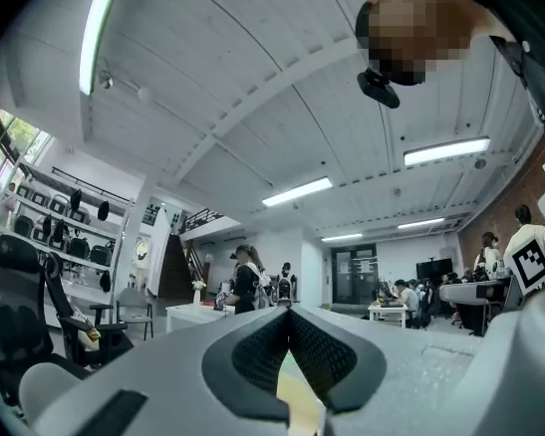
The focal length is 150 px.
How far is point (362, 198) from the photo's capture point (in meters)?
2.997

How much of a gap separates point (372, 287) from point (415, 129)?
5581 mm

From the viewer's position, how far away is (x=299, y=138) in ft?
6.255

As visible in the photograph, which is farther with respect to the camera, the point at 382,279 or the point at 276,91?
the point at 382,279

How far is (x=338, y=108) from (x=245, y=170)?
1.780 metres

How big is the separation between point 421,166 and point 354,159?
4.251 feet

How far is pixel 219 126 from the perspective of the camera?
5.548 ft

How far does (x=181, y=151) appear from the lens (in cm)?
227.0

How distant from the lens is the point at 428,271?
11.525 feet

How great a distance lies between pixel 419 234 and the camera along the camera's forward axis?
154.60 inches

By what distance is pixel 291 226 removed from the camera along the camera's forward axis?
16.001 ft

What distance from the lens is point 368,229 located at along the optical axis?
440.5 cm

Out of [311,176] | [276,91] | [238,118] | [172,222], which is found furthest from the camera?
[172,222]

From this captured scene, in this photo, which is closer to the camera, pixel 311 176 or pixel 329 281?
pixel 311 176

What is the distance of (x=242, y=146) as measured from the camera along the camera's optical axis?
6.987 ft

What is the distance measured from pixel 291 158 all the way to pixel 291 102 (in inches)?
35.28

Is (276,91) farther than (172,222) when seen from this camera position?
No

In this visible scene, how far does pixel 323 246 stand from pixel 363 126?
15.687 feet

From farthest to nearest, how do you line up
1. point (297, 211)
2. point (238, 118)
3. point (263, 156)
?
point (297, 211)
point (263, 156)
point (238, 118)

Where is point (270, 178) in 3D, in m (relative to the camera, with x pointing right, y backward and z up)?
(-0.044, -2.766, 0.735)

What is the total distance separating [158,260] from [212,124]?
13.915 feet

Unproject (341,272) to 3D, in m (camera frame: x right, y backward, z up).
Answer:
(2.846, -5.595, -2.275)

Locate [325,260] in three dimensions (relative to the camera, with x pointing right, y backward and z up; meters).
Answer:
(2.123, -5.664, -1.721)
